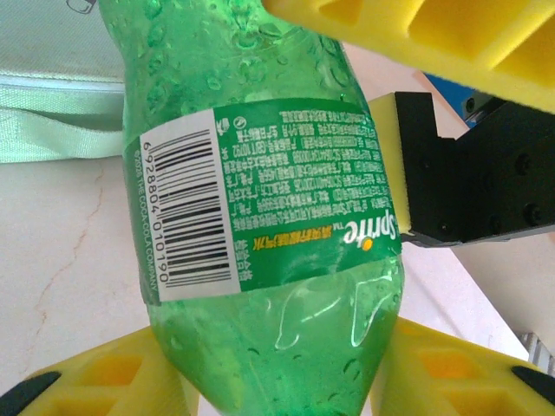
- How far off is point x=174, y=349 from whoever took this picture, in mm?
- Approx. 69 millimetres.
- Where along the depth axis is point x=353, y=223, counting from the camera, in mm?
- Approx. 67 millimetres.
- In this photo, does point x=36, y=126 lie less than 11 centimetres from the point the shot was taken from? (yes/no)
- No.
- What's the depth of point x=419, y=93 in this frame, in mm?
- Approx. 139 millimetres.
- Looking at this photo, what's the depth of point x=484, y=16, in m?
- Approx. 0.042 metres.
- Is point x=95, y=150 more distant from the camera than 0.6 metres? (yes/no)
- No.
